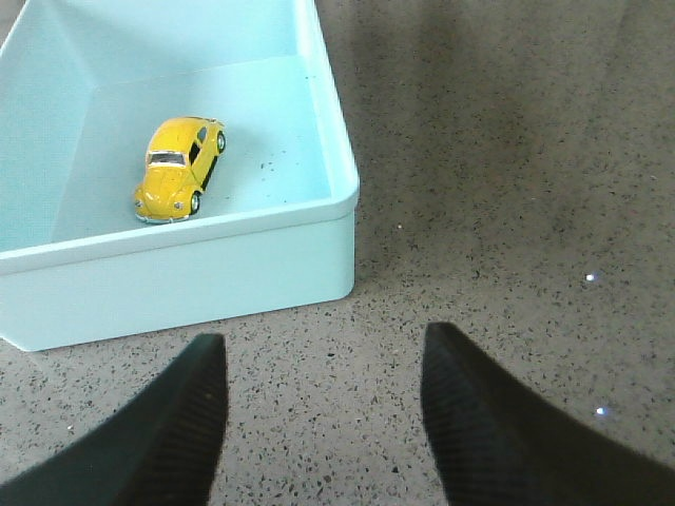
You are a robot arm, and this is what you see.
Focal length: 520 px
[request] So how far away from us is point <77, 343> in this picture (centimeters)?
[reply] It's about 32.8 centimeters away.
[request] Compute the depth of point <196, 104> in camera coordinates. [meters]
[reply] Around 0.485 meters.
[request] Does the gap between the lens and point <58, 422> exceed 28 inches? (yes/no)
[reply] no
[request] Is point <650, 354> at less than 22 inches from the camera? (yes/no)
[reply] yes
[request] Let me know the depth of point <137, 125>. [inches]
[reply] 18.6 inches from the camera.
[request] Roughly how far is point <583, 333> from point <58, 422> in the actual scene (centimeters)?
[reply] It comes to 30.9 centimeters.
